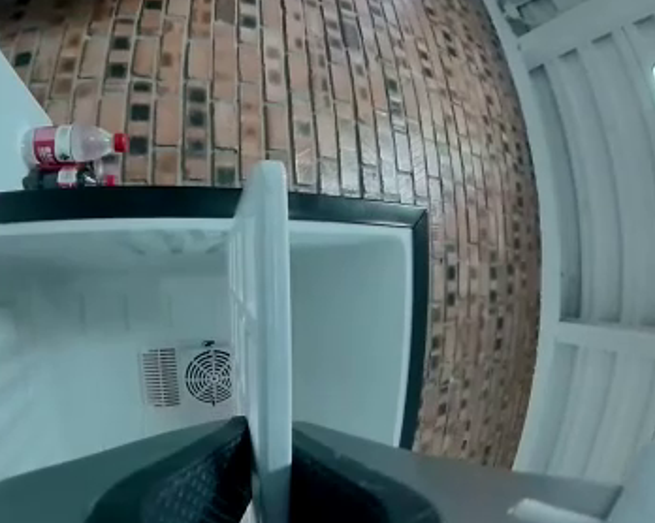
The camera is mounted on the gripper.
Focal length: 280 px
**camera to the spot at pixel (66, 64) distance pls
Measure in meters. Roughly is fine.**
0.38 meters.

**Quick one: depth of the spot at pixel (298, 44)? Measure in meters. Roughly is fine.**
0.65 meters.

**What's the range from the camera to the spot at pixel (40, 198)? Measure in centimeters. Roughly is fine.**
12 centimeters.

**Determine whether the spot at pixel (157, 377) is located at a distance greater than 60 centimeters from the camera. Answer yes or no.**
No.

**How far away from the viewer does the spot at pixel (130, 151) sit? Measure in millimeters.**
452 millimeters.

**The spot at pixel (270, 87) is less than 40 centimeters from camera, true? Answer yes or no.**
No.

